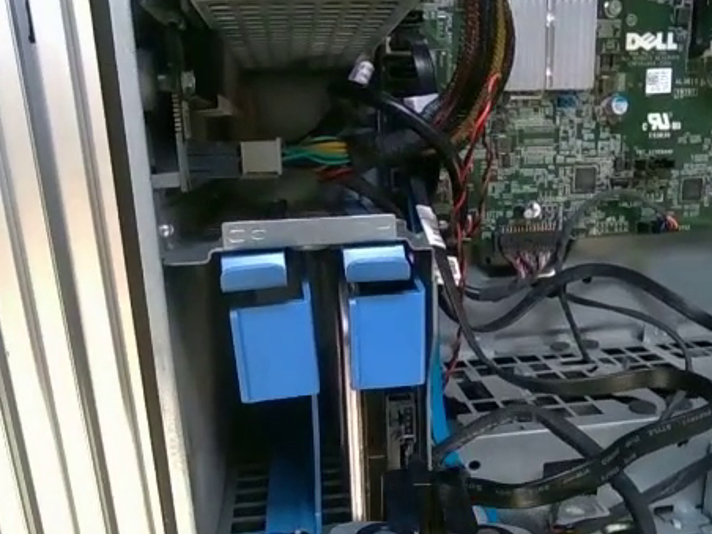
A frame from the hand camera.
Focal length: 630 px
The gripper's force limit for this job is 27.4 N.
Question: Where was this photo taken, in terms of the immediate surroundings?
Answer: Inside an open computer case

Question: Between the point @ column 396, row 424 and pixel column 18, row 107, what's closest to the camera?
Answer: the point @ column 396, row 424

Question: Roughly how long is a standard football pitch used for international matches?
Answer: About 100 to 110 metres

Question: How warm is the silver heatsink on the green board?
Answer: I can't tell its temperature from a photo.

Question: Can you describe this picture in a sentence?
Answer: It shows the inside of an open computer case, with two blue plastic drive holders, bundles of cables and a green circuit board.

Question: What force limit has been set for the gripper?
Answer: 27.4 N

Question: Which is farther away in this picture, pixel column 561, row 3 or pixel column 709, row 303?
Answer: pixel column 709, row 303

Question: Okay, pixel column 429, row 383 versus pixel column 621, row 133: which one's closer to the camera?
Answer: pixel column 429, row 383

